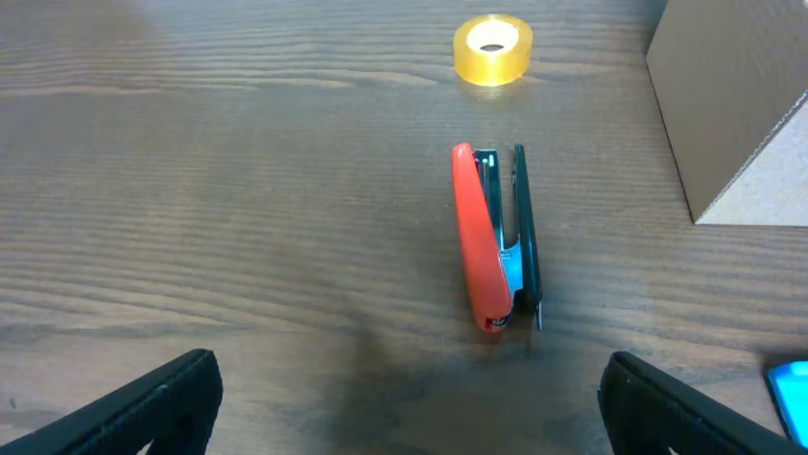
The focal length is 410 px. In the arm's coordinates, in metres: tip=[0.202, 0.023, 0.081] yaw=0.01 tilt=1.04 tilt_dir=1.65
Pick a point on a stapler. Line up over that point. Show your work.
Stapler: pixel (503, 282)
Where the gripper would land: (430, 427)
Offset right in the picture ≈ 0.035 m
Offset up in the picture ≈ 0.054 m
Picture right, in the arm's axes = (cos(yaw), sin(yaw)) = (cos(0.01), sin(0.01)) = (1.000, 0.010)
Picture up, in the arm's axes = (-sin(yaw), cos(yaw)) = (-0.010, 1.000)
Move = offset right · picture right + offset up · picture up = 0.035 · (1.000, 0.010) + 0.054 · (-0.010, 1.000) = (0.034, 0.054) m
Goal = tip + move = (0.202, 0.023) + (0.034, 0.054) = (0.236, 0.077) m
Length of the move = √(0.034² + 0.054²) = 0.064 m
Lined up before the move (within 0.02 m)? 0.064 ≥ 0.02, so no
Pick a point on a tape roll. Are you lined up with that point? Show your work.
Tape roll: pixel (495, 37)
Where the gripper would land: (430, 427)
Offset right in the picture ≈ 0.051 m
Offset up in the picture ≈ 0.235 m
Picture right, in the arm's axes = (cos(yaw), sin(yaw)) = (cos(0.01), sin(0.01)) = (1.000, 0.010)
Picture up, in the arm's axes = (-sin(yaw), cos(yaw)) = (-0.010, 1.000)
Move = offset right · picture right + offset up · picture up = 0.051 · (1.000, 0.010) + 0.235 · (-0.010, 1.000) = (0.049, 0.236) m
Goal = tip + move = (0.202, 0.023) + (0.049, 0.236) = (0.251, 0.259) m
Length of the move = √(0.049² + 0.236²) = 0.241 m
Lined up (within 0.02 m)? 0.241 ≥ 0.02, so no
